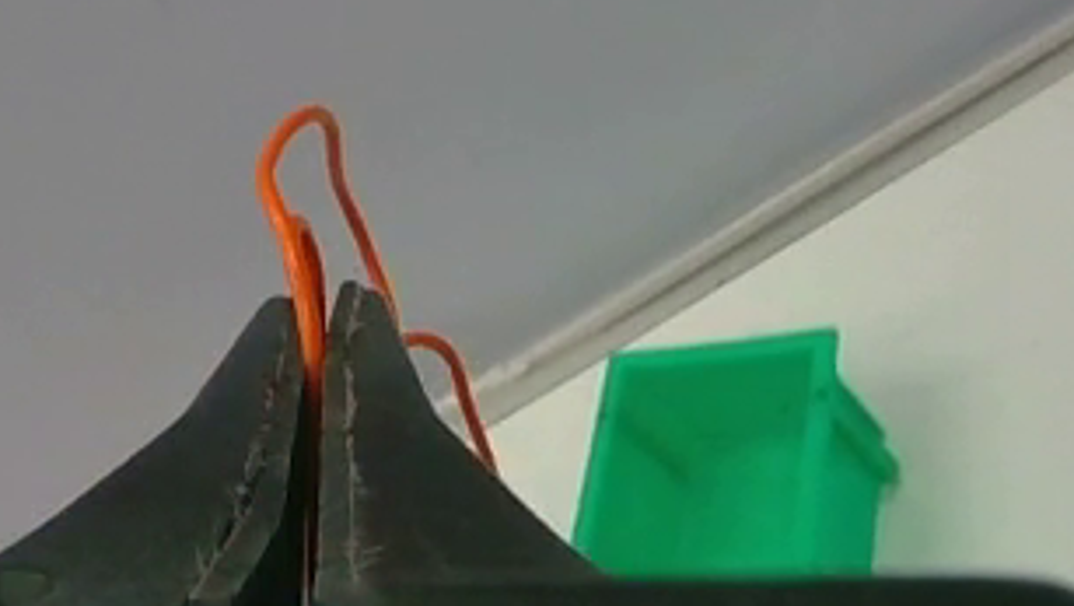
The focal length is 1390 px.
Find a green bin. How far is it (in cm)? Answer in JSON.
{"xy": [743, 464], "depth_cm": 68.9}
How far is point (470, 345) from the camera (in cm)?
84.6
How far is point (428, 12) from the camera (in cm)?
70.0
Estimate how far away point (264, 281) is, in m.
0.796
